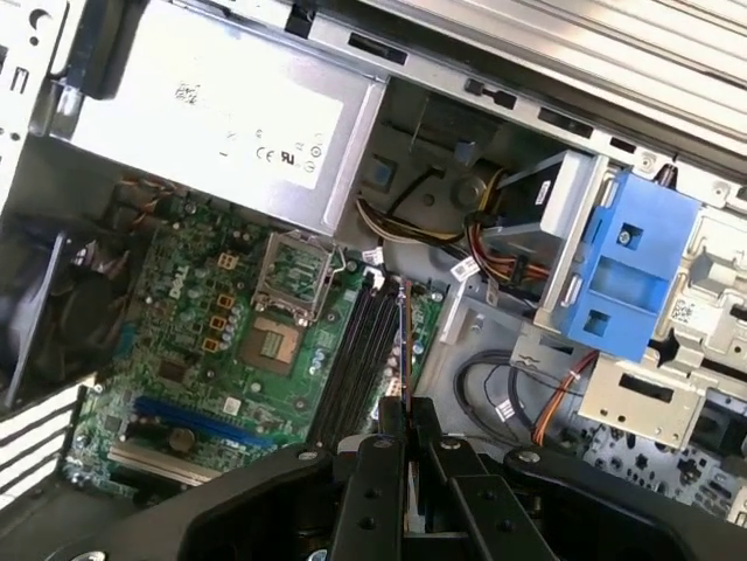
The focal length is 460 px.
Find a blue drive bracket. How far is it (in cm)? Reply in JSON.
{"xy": [636, 236], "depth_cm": 21.8}
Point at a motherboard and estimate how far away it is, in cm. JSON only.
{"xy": [242, 314], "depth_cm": 36.3}
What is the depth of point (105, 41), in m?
0.203
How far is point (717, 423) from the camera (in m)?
0.251
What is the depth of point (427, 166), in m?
0.369
